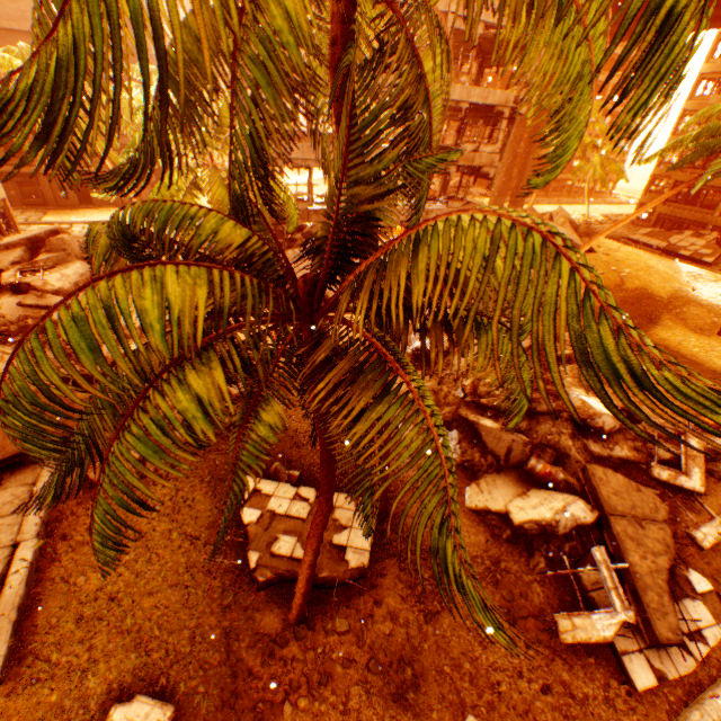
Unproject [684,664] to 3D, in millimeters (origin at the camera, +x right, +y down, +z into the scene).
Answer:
(6626, 6211, 7375)

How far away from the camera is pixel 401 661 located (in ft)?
23.0

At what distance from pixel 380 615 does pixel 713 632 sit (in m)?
7.34

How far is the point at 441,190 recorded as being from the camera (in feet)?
89.4

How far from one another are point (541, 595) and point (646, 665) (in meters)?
2.03

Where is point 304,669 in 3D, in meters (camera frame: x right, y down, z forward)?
(-1.03, 5.73, 6.68)

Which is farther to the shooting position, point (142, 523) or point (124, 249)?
point (142, 523)

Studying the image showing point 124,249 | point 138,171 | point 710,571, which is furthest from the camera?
point 710,571

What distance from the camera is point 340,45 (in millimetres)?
3650

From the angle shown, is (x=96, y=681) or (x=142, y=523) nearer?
(x=96, y=681)

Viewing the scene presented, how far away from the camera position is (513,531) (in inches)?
352

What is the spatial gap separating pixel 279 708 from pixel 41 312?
46.8 ft

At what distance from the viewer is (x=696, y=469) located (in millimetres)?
10516

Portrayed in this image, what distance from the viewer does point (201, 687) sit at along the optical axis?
6438mm

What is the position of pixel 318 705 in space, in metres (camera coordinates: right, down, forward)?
(-0.75, 6.09, 6.36)

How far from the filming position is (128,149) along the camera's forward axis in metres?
10.6

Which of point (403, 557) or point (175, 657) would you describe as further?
point (403, 557)

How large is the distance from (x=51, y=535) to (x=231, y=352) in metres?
9.20

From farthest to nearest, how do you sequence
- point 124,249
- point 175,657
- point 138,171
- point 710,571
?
point 710,571, point 175,657, point 138,171, point 124,249

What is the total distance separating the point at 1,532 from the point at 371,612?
26.7 ft

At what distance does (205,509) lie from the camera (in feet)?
30.3

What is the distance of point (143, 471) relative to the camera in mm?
2160

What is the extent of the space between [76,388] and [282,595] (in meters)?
7.32
